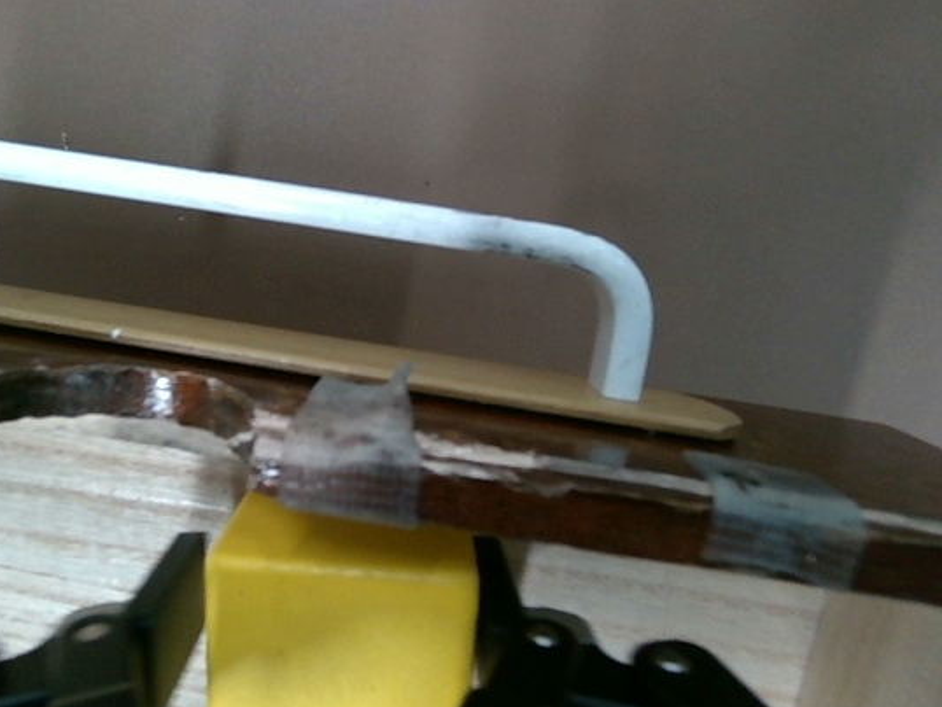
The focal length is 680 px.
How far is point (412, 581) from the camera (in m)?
0.119
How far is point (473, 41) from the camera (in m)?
0.253
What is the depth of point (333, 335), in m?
0.281
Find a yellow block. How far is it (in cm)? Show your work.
Position in the image: (340, 622)
Edges: (207, 616), (473, 616)
Span in the image = 473 - 207 = 266 px
True span ≈ 4.8 cm
Depth = focal length · true span / span in the image = 680 · 4.8 / 266 = 12.3 cm
